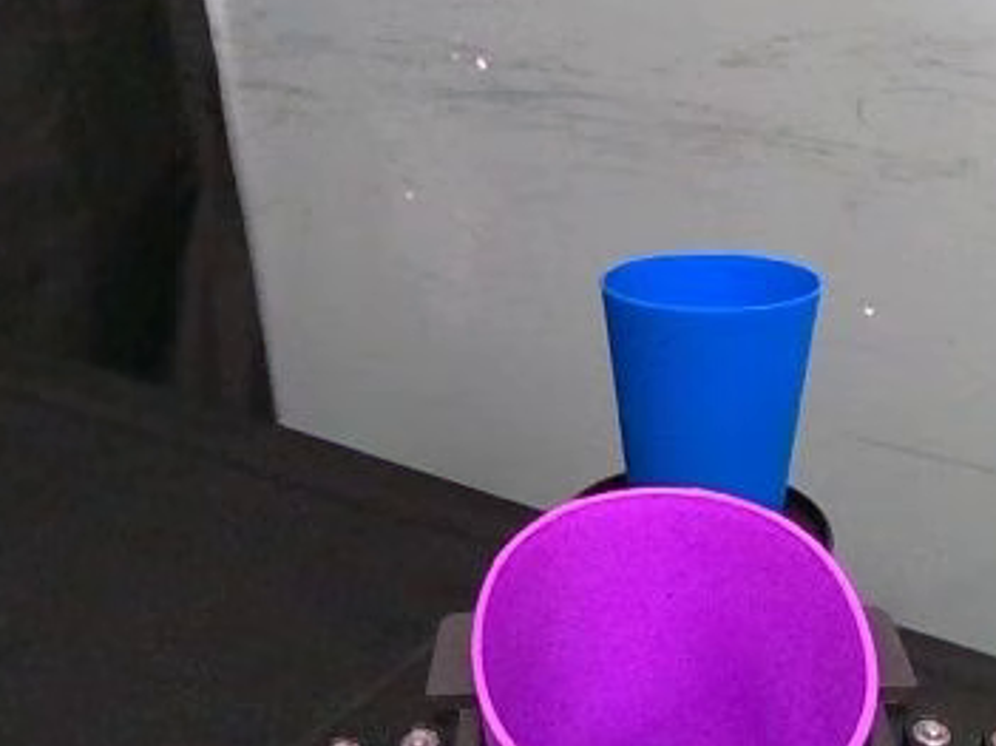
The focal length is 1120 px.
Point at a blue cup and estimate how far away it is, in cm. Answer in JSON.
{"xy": [707, 324], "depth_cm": 29.7}
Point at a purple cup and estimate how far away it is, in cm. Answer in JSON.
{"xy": [671, 642], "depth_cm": 17.1}
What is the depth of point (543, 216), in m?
0.871
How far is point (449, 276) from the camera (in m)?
0.951
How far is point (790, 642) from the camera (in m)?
0.161
